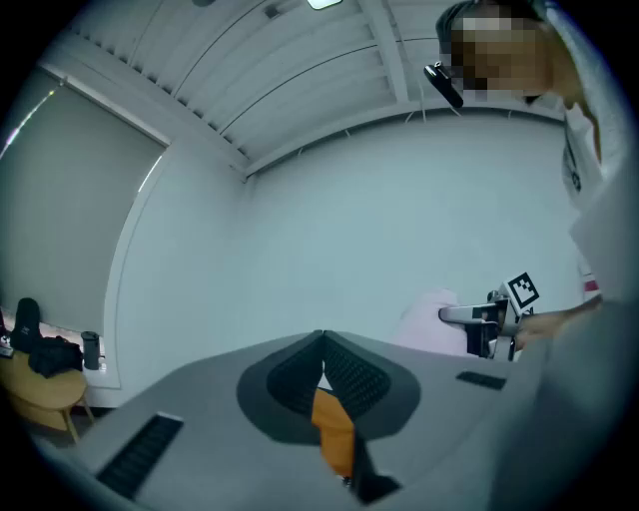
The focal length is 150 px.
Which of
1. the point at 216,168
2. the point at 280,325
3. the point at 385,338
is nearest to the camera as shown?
the point at 385,338

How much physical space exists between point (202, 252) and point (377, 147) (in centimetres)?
185.1

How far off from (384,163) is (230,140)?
68.94 inches

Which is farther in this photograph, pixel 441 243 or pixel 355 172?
pixel 355 172

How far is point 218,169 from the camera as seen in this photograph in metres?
1.384

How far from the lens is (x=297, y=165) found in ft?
4.806

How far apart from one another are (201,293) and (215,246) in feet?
1.615

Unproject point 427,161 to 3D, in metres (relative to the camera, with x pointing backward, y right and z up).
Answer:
(-0.854, 0.785, 0.691)

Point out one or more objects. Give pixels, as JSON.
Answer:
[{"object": "cloth", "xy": [429, 318]}]

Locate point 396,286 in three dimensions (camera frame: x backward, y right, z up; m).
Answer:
(-0.745, 0.409, -0.167)

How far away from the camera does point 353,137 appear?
4.054 feet

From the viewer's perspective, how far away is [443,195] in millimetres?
752

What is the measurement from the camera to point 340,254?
3.126ft

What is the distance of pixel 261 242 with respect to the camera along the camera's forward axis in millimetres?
1341

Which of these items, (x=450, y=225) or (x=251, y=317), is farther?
(x=251, y=317)

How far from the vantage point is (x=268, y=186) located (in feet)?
5.204

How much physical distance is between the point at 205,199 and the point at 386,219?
1.670 metres

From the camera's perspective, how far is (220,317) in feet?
4.216
